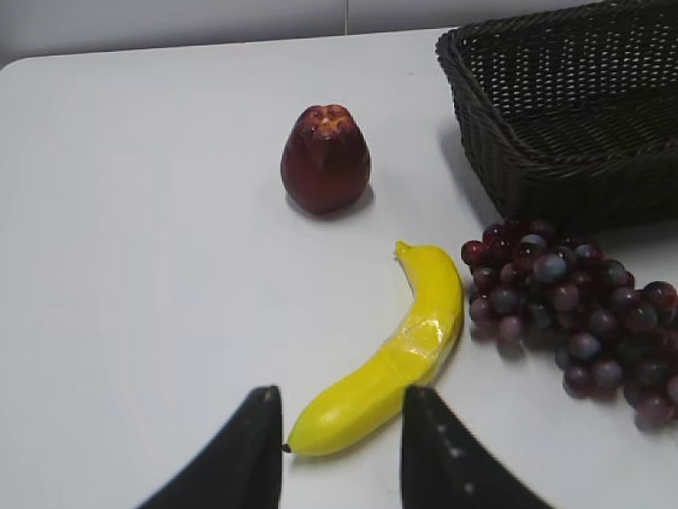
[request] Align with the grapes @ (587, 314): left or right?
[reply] Hmm, right.
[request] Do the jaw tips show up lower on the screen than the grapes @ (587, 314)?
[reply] Yes.
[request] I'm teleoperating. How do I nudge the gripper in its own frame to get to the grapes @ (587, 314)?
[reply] Move the gripper 6.0 in to the right, 3.1 in down and 9.1 in forward.
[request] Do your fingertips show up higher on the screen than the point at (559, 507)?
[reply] Yes.
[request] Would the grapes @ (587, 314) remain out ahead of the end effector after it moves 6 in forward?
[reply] yes
